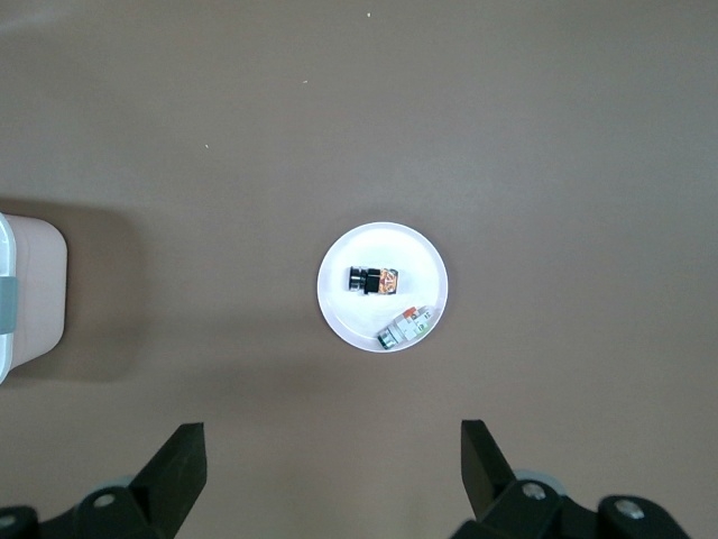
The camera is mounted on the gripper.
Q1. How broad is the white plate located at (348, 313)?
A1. I'd estimate 18.7 cm.

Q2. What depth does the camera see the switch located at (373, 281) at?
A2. Estimated at 60.3 cm.

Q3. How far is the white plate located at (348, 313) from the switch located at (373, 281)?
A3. That's roughly 6.5 cm.

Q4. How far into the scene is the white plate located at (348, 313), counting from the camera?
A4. I'd estimate 63.0 cm.

